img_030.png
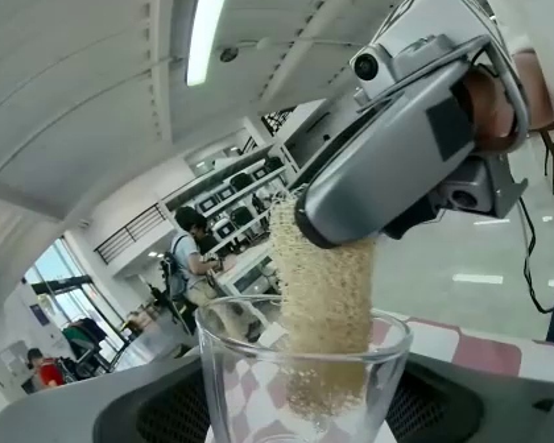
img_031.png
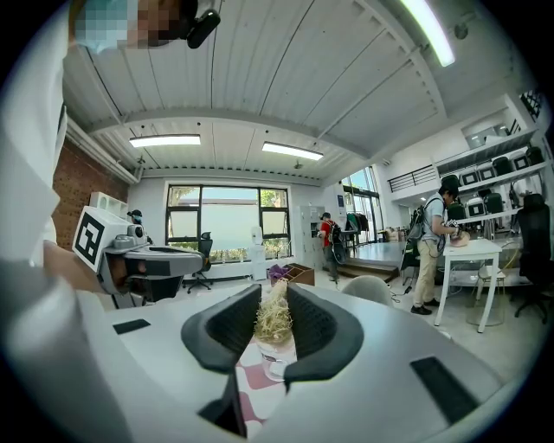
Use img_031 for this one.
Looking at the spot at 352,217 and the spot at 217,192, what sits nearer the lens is the spot at 217,192.
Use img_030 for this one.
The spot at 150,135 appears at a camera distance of 2.67 m.
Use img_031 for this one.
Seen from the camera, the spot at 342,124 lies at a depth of 1.89 m.
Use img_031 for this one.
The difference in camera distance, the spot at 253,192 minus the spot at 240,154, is 1.17 m.
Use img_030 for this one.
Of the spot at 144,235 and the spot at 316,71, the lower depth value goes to the spot at 316,71.
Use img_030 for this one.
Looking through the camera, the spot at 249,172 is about 3.01 m away.
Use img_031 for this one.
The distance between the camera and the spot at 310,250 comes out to 3.37 m.
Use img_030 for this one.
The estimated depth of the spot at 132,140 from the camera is 2.46 m.
